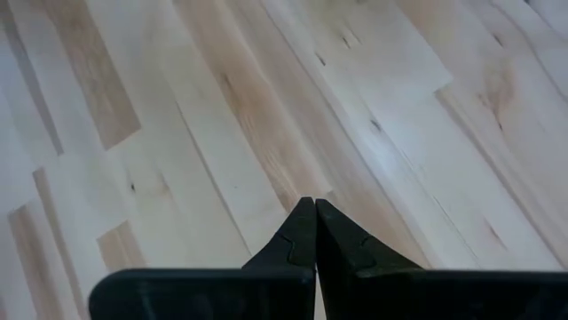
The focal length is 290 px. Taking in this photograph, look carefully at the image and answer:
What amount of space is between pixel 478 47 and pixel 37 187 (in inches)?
17.12

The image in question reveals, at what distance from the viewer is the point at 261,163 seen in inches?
10.00

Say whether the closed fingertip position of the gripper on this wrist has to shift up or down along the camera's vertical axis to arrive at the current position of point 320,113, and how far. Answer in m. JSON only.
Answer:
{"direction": "up", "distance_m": 0.062}

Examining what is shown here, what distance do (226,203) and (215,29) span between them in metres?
0.170

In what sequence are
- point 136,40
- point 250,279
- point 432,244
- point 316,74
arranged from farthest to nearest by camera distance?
1. point 136,40
2. point 316,74
3. point 432,244
4. point 250,279

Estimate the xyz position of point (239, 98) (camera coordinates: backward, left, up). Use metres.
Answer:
(-0.267, 0.046, 0.060)

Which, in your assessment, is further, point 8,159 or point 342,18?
point 8,159

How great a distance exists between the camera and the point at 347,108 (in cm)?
24.7

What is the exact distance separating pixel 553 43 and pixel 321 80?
0.180 meters

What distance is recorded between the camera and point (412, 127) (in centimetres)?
23.5

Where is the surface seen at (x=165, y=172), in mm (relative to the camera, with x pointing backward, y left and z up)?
(-270, 116, -8)

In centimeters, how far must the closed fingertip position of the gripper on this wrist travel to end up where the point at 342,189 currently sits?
13.3

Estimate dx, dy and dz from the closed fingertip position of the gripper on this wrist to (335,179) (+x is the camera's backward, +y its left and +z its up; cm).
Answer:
(-13.1, -2.8, 0.5)

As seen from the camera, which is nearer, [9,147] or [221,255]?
[221,255]

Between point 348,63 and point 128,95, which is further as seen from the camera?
point 128,95

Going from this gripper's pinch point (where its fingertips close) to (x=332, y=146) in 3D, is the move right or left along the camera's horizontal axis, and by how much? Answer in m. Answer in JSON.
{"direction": "right", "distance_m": 0.026}

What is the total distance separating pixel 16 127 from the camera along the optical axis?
0.313m

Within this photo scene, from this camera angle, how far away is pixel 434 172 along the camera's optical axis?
0.746ft

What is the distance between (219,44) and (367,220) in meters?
0.213

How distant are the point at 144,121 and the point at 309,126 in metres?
0.164

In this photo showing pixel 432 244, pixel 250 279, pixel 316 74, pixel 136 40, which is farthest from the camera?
pixel 136 40

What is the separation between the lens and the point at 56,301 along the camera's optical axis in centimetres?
27.2

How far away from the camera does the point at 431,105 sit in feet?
0.769

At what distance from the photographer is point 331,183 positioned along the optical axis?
241 mm

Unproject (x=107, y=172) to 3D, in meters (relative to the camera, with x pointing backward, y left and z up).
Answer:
(-0.281, 0.178, -0.009)

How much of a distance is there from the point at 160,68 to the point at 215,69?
0.061 m

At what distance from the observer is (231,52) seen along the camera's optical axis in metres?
0.276
